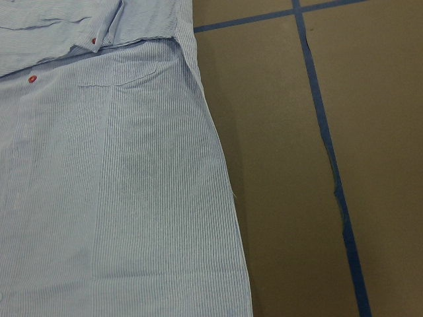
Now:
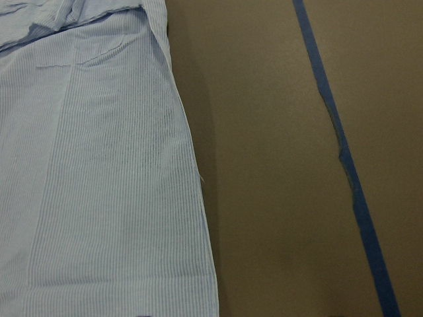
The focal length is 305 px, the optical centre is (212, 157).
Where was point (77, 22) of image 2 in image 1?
[112, 44]
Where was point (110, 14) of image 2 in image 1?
[144, 41]
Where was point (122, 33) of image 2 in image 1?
[156, 60]
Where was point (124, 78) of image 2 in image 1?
[161, 104]
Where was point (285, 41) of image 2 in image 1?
[297, 87]
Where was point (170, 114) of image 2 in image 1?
[205, 141]
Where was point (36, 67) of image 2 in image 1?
[75, 84]
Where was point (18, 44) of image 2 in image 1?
[56, 60]
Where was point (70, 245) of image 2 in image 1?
[125, 245]
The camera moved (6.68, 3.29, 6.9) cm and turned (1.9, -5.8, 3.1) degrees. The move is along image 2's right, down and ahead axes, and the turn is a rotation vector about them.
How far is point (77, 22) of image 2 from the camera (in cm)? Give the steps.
Match in image 1: (112, 44)
Lens distortion: small
With the camera's turn undone = (112, 44) rotated by (-1.9, 5.8, -3.1) degrees = (141, 63)
Shift in x = 141 - 77 = 64 px
Pixels from centre = 141 - 212 = -71 px
Depth = (focal length * move right - pixels from centre * move ahead) / shift = (305 * 6.68 - (-71) * 6.9) / 64 = (2037.4 - (-489.9)) / 64 = 2527.3 / 64 = 39.5 cm
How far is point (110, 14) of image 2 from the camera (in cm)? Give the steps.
Match in image 1: (144, 41)
Lens distortion: small
With the camera's turn undone = (144, 41) rotated by (-1.9, 5.8, -3.1) degrees = (171, 57)
Shift in x = 171 - 110 = 61 px
Pixels from centre = 171 - 212 = -41 px
Depth = (focal length * move right - pixels from centre * move ahead) / shift = (305 * 6.68 - (-41) * 6.9) / 61 = (2037.4 - (-282.9)) / 61 = 2320.3 / 61 = 38.0 cm
